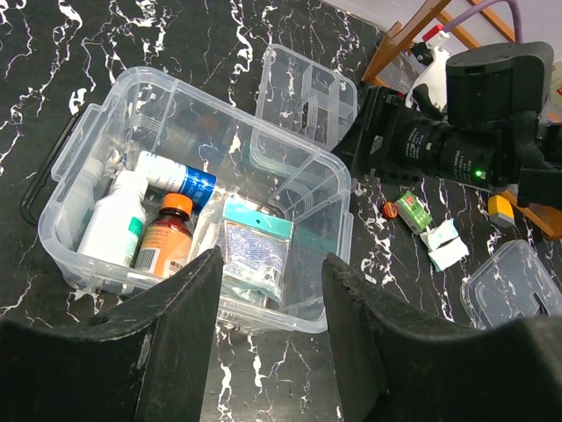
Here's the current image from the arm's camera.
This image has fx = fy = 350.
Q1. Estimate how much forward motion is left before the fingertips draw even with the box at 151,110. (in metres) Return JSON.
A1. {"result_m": 0.174}

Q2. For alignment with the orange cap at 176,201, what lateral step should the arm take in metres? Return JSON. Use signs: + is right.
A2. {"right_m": -0.093}

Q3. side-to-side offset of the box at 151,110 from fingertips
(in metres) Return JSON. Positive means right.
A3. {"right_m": -0.105}

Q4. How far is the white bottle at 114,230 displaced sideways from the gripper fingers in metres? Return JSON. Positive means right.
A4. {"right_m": -0.134}

